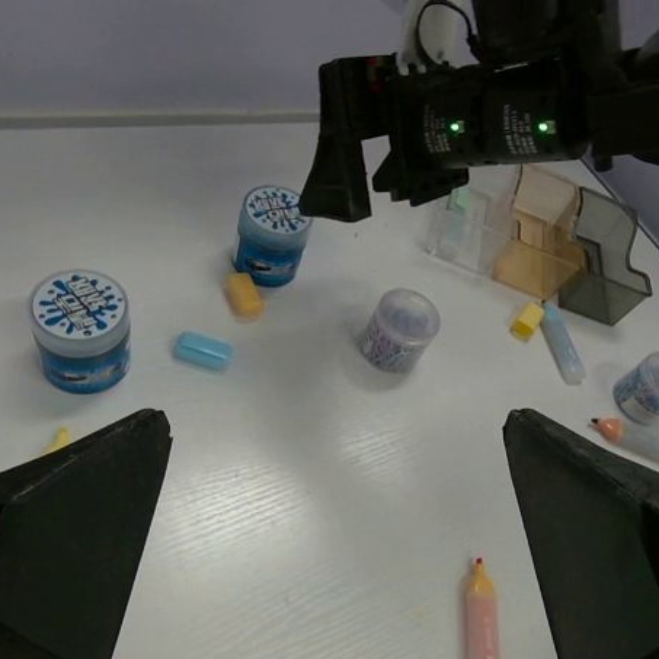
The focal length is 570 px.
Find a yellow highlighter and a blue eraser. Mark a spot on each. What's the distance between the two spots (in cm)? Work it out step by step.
Yellow highlighter: at (245, 298), depth ≈ 49.8 cm
Blue eraser: at (210, 352), depth ≈ 45.7 cm
Difference across the image ≈ 5.1 cm
Depth difference = 49.8 − 45.7 = 4.1 cm
Distance = √(difference across the image² + depth difference²) = √(5.1² + 4.1²) = 6.5 cm
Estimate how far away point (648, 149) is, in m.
0.283
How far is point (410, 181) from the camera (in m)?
0.378
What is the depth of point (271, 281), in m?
0.527
